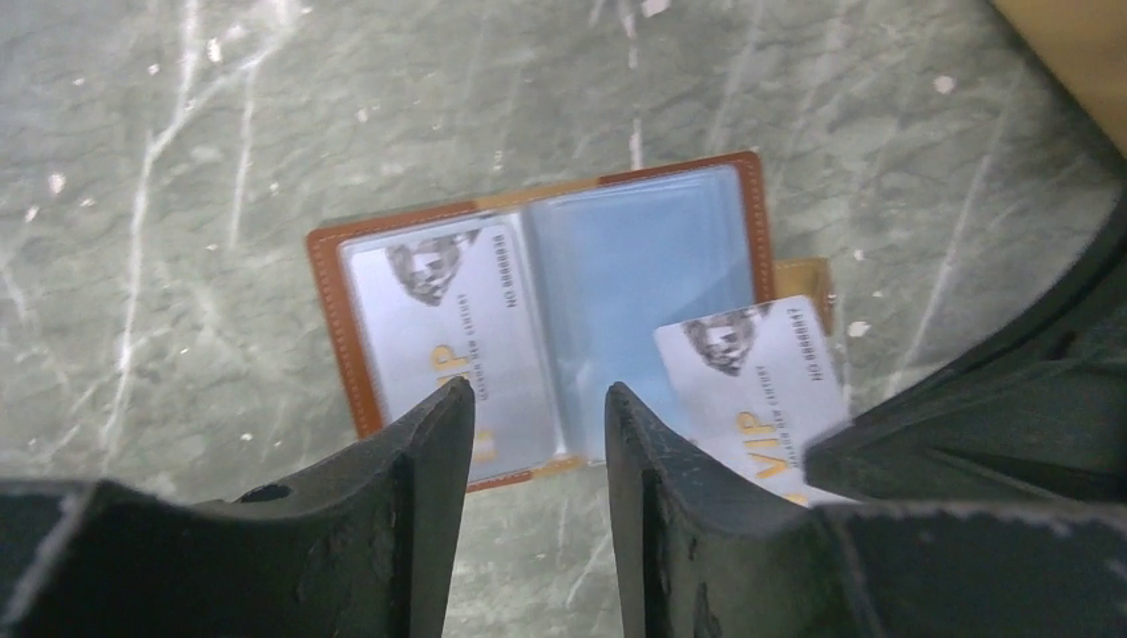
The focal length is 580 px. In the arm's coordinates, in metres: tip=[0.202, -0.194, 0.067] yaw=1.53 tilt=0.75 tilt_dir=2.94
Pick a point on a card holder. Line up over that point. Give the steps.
Card holder: at (511, 291)
Spot straight below the gripper: (523, 351)
Gap right in the image ≈ -0.005 m
Gap up in the image ≈ 0.021 m
Image right, in the arm's axes = (cos(yaw), sin(yaw)) = (cos(1.53), sin(1.53)) = (0.041, 0.999)
Image up, in the arm's axes = (-sin(yaw), cos(yaw)) = (-0.999, 0.041)
Move = gap right × image right + gap up × image up = -0.005 × (0.041, 0.999) + 0.021 × (-0.999, 0.041) = (-0.021, -0.004) m
Target = tip + move = (0.202, -0.194) + (-0.021, -0.004) = (0.181, -0.198) m
Distance to move = √((-0.021)² + (-0.004)²) = 0.021 m
Lined up before the move (within 0.02 m)? 0.021 ≥ 0.02, so no
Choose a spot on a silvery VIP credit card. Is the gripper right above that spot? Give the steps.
Silvery VIP credit card: at (440, 286)
Spot straight below the gripper: (523, 351)
Gap right in the image ≈ -0.028 m
Gap up in the image ≈ 0.023 m
Image right, in the arm's axes = (cos(yaw), sin(yaw)) = (cos(1.53), sin(1.53)) = (0.041, 0.999)
Image up, in the arm's axes = (-sin(yaw), cos(yaw)) = (-0.999, 0.041)
Move = gap right × image right + gap up × image up = -0.028 × (0.041, 0.999) + 0.023 × (-0.999, 0.041) = (-0.024, -0.027) m
Target = tip + move = (0.202, -0.194) + (-0.024, -0.027) = (0.178, -0.221) m
Distance to move = √((-0.024)² + (-0.027)²) = 0.036 m
Lined up (within 0.02 m)? 0.036 ≥ 0.02, so no
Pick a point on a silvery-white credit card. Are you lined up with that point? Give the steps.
Silvery-white credit card: at (748, 366)
Spot straight below the gripper: (523, 351)
Gap right in the image ≈ 0.071 m
Gap up in the image ≈ -0.002 m
Image right, in the arm's axes = (cos(yaw), sin(yaw)) = (cos(1.53), sin(1.53)) = (0.041, 0.999)
Image up, in the arm's axes = (-sin(yaw), cos(yaw)) = (-0.999, 0.041)
Move = gap right × image right + gap up × image up = 0.071 × (0.041, 0.999) + (-0.002) × (-0.999, 0.041) = (0.005, 0.071) m
Target = tip + move = (0.202, -0.194) + (0.005, 0.071) = (0.207, -0.123) m
Distance to move = √(0.005² + 0.071²) = 0.071 m
Lined up (within 0.02 m)? 0.071 ≥ 0.02, so no
